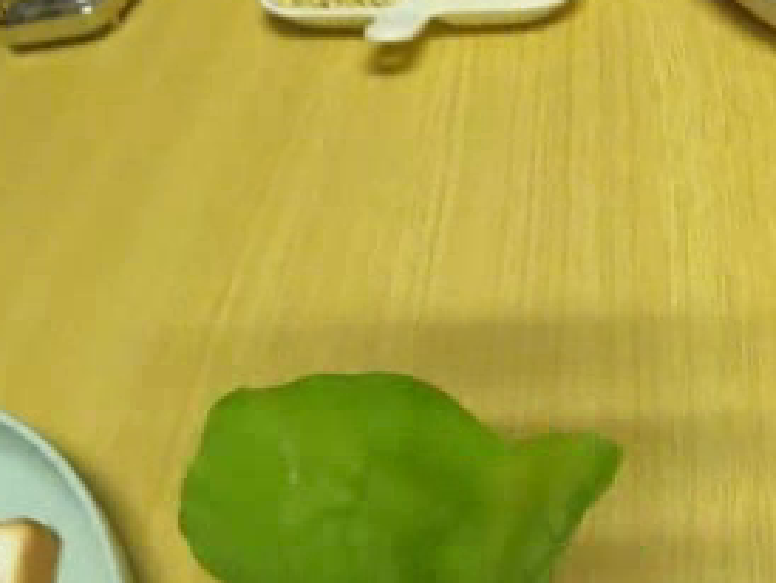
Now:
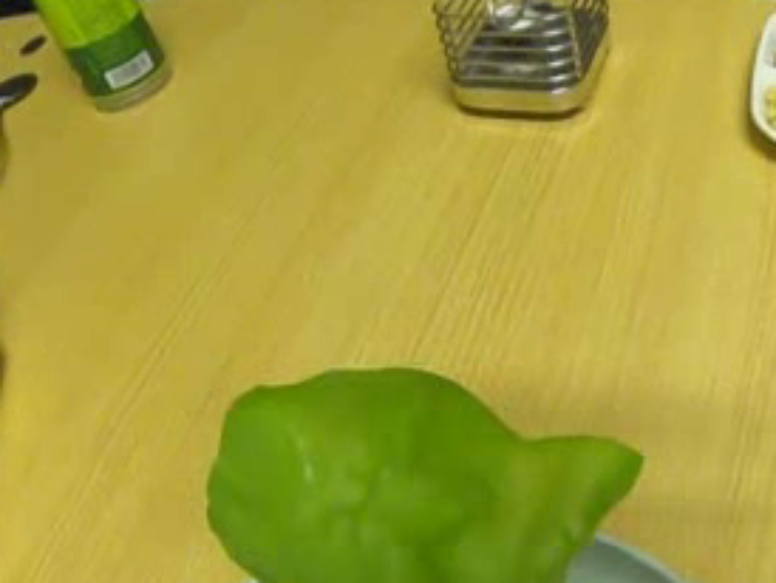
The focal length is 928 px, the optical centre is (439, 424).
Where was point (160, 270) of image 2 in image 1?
out of view
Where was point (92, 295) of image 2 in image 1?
out of view
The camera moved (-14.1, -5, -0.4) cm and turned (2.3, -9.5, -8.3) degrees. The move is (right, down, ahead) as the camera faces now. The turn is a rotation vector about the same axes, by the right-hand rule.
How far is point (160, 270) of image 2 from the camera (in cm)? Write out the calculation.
Same point in image 1: out of view, so can't triangulate
Estimated depth ≈ 45.8 cm
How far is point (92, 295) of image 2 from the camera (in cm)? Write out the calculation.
Same point in image 1: out of view, so can't triangulate
Estimated depth ≈ 45.8 cm
